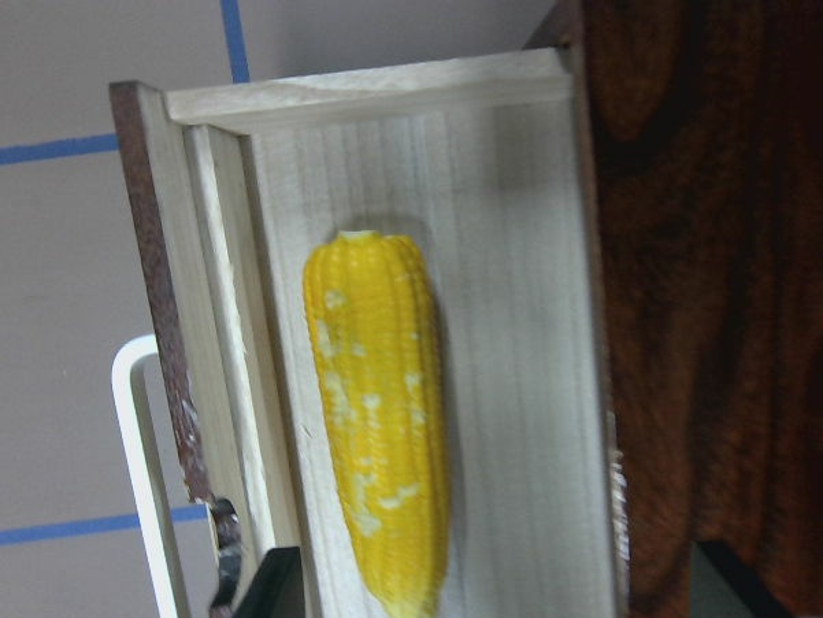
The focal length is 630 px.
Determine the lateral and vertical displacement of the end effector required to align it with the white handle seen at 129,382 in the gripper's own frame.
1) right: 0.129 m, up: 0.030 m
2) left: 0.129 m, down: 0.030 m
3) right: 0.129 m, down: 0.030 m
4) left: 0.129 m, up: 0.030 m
4)
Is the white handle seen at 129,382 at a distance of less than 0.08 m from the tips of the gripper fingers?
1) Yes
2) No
2)
